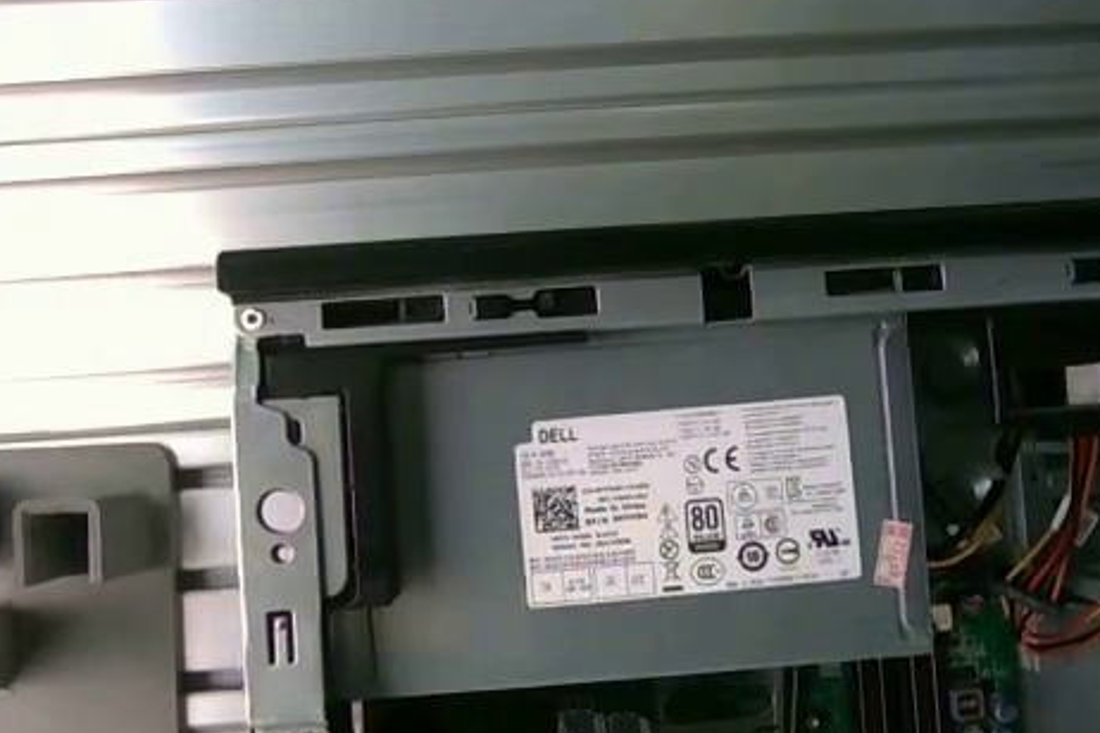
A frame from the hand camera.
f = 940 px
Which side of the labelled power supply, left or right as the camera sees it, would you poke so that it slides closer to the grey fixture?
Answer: right
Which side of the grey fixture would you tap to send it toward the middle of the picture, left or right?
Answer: left
